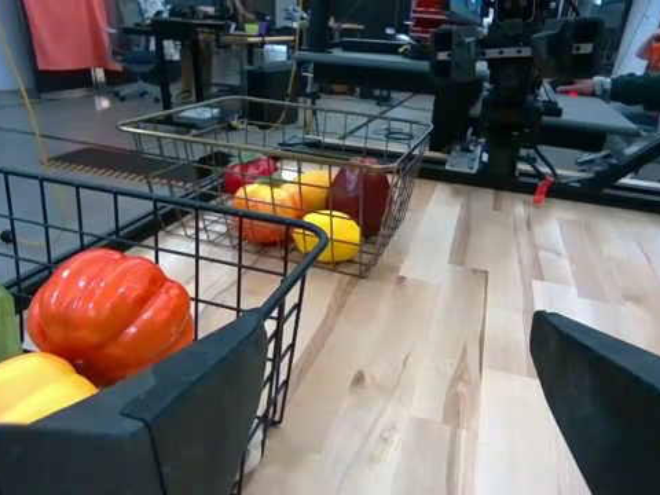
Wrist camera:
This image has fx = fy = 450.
> What's the range from the camera to the surface at (37,411)? In mm, please.
195
> Estimate how far from the lens the surface at (311,80) is. In mm, please.
1127
> How far away does the surface at (69,121) sit from the point where this was shot? In mm, please.
4444
> Next: depth of the surface at (25,52) minus depth of the surface at (362,370). In mm, please.
4794
> At what distance from the camera does the surface at (571,50) appear? In mm, please.
455
> distance camera the surface at (327,169)
In mm, please.
488
> Based on this photo, what's the distance between the surface at (327,169) and the surface at (571,50)? In mm, please.
289
> Judging from the image, how far is the surface at (69,121) from the surface at (25,52)? In mm, please.
1421
